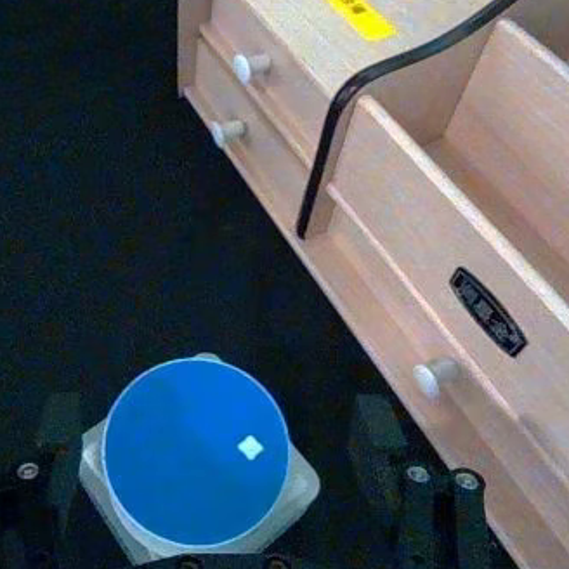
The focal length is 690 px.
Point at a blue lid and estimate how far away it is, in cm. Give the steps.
Location: (195, 457)
Endpoints: (112, 494), (278, 411)
Size in the image = sqrt((278 - 112)^2 + (494 - 411)^2) = 186 px
Physical size: about 5.2 cm
Distance from the camera = focal length * physical size / size in the image = 690 * 5.2 / 186 = 19.3 cm
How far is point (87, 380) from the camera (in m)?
0.262
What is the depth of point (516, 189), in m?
0.256
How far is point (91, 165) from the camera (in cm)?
32.8
